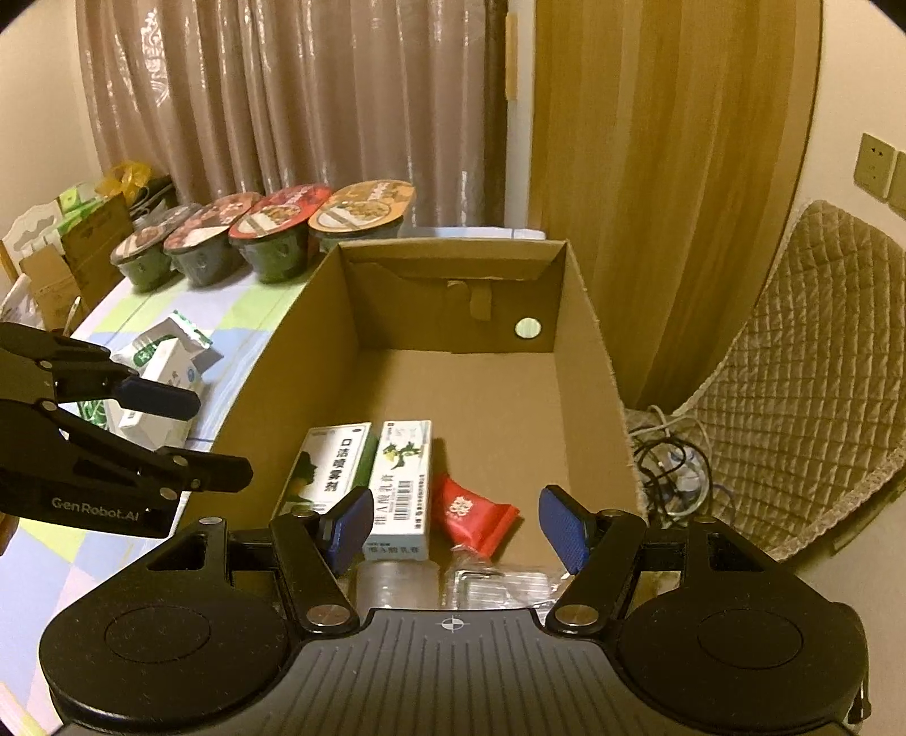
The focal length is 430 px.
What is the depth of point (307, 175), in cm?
135.7
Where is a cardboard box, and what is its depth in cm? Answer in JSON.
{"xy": [397, 328], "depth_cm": 42.3}
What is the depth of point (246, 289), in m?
0.557
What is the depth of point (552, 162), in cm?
56.3
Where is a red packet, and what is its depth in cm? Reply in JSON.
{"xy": [476, 522], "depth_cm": 28.2}
